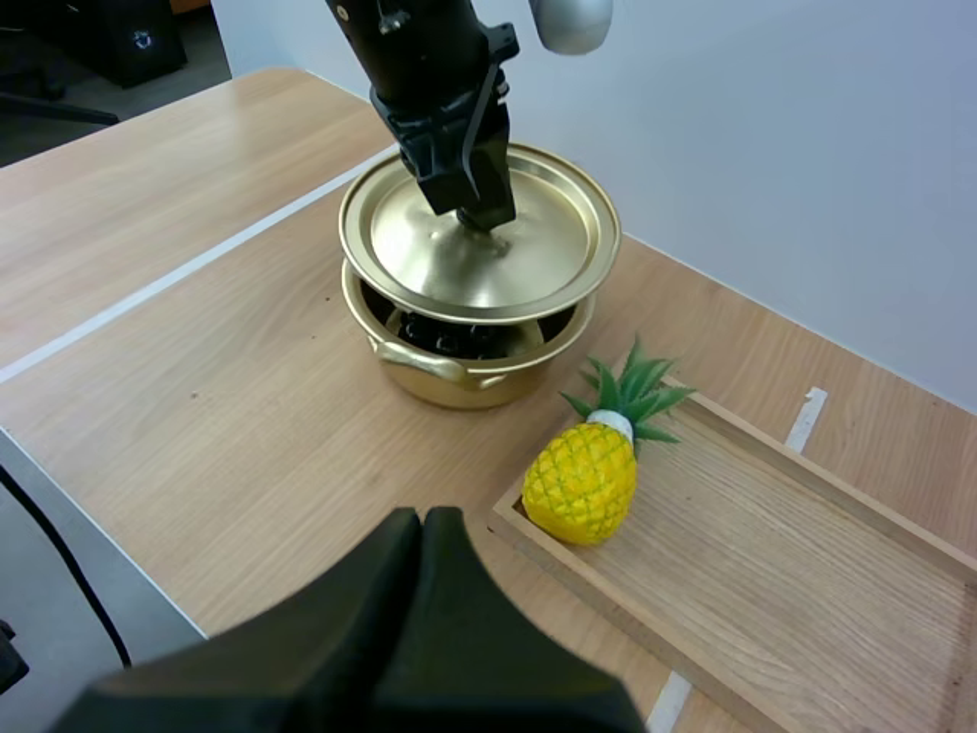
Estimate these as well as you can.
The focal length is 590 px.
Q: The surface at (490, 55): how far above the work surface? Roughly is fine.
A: Its height is 21 cm.
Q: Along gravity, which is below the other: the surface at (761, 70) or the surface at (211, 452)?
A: It's the surface at (211, 452).
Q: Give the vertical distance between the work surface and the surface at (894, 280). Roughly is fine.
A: Its height is 7 cm.
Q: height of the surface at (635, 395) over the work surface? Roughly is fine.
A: Its height is 6 cm.
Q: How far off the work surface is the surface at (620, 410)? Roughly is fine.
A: It's 6 cm up.
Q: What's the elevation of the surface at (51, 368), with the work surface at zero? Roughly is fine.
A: It's 0 cm up.
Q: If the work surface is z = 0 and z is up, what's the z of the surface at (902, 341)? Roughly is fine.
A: It's 3 cm up.
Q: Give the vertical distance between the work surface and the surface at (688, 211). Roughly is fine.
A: It's 5 cm up.
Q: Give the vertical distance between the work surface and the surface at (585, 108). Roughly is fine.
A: It's 9 cm up.
